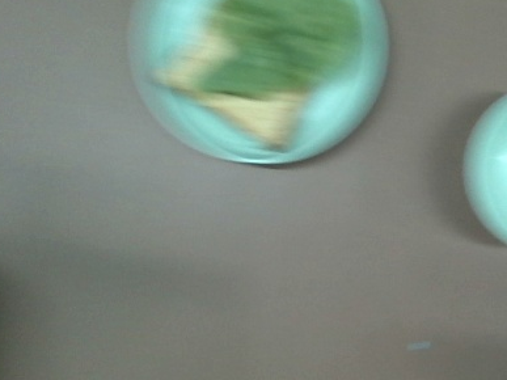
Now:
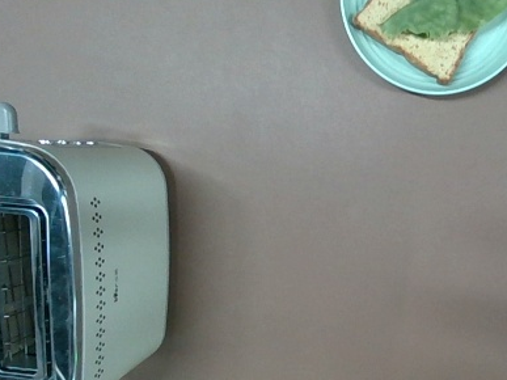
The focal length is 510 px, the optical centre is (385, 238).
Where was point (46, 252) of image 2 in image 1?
out of view
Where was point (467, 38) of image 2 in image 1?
[301, 97]
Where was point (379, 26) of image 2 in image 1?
[193, 85]
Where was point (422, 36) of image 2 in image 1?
[245, 95]
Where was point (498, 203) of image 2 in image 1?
[351, 291]
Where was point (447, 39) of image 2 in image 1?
[276, 99]
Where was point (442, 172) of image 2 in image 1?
[282, 255]
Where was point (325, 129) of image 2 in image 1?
[139, 205]
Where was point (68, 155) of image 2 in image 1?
out of view
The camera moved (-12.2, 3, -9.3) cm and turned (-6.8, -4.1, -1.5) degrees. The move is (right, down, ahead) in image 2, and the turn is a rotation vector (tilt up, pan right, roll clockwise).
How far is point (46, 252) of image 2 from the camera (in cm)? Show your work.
In image 1: out of view, so can't triangulate
Depth ≈ 41.3 cm
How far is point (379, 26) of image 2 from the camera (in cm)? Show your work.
In image 1: (193, 85)
Lens distortion: small
Without the rotation = (193, 85) rotated by (6.8, 4.1, 1.5) degrees = (231, 16)
Shift in x = 231 - 379 = -148 px
Pixels from centre = 231 - 385 = -154 px
Depth = (focal length * move right - pixels from centre * move ahead) / shift = (510 * (-12.2) - (-154) * (-9.3)) / (-148) = (-6222 - 1432.2) / (-148) = -7654.2 / (-148) = 51.7 cm
